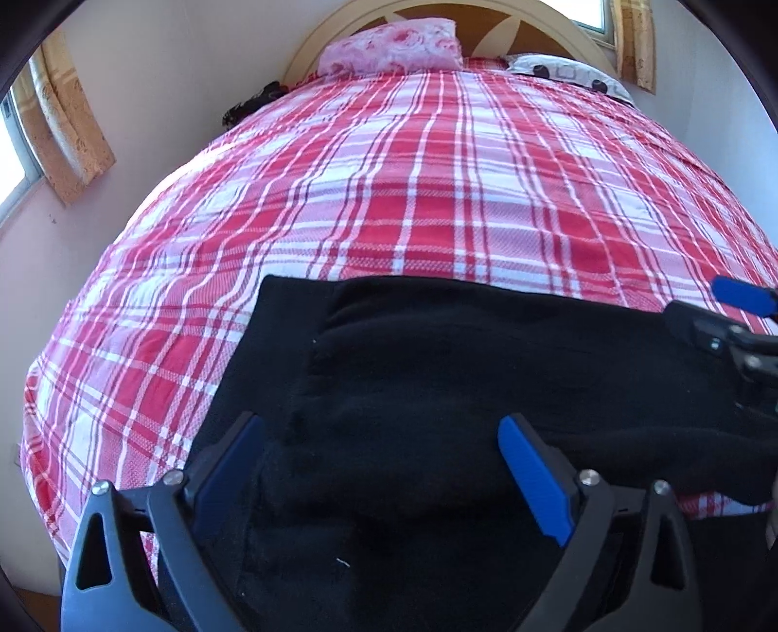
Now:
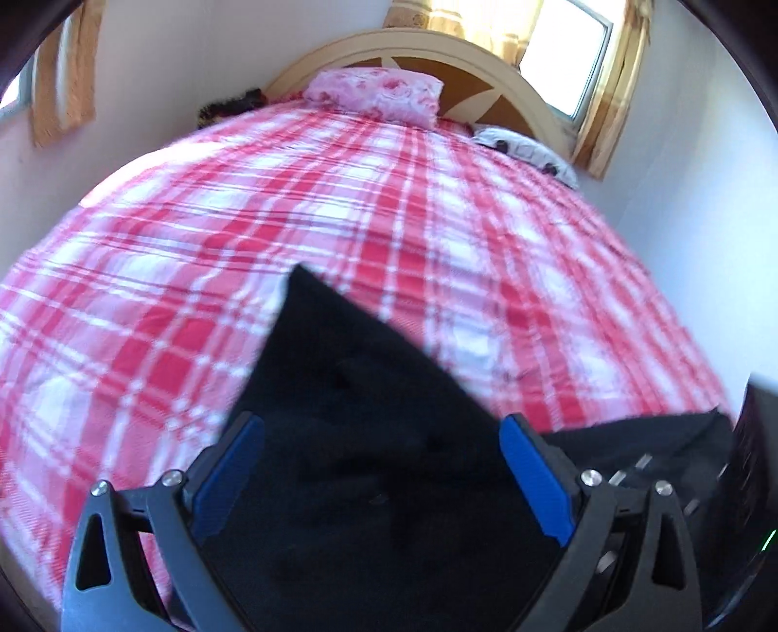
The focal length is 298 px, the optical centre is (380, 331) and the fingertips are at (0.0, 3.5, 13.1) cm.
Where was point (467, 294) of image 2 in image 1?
[514, 235]
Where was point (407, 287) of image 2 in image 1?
[428, 240]
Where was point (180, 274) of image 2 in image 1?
[173, 291]
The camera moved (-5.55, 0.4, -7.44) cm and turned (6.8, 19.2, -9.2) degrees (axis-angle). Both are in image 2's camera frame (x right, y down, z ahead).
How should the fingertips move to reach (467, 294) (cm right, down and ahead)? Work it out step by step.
Same point in image 1: (514, 235)
Lens distortion: too large to triangulate
Estimated depth: about 30.5 cm
Right of the camera: about 9.3 cm
Down from the camera: about -3.9 cm
From the fingertips = (right, down, depth) - fingertips = (9.3, -3.9, 30.5) - (0.0, 3.5, 13.1) = (9.3, -7.4, 17.4) cm
Between the fingers? no
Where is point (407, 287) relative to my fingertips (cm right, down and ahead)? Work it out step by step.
Same point in image 1: (428, 240)
Lens distortion: small
With the camera's turn undone = (428, 240) rotated by (-6.8, -19.2, 9.2) degrees = (338, 278)
Shift in x = 338 - 407 = -69 px
Pixels from centre = 338 - 380 = -42 px
Depth = (focal length * move right - pixels from centre * move ahead) / shift = (298 * (-5.55) - (-42) * (-7.44)) / (-69) = (-1653.9 - 312.48) / (-69) = -1966.38 / (-69) = 28.5 cm
Right of the camera: about 2.7 cm
Down from the camera: about -4.3 cm
From the fingertips = (right, down, depth) - fingertips = (2.7, -4.3, 28.5) - (0.0, 3.5, 13.1) = (2.7, -7.8, 15.4) cm
Between the fingers? no
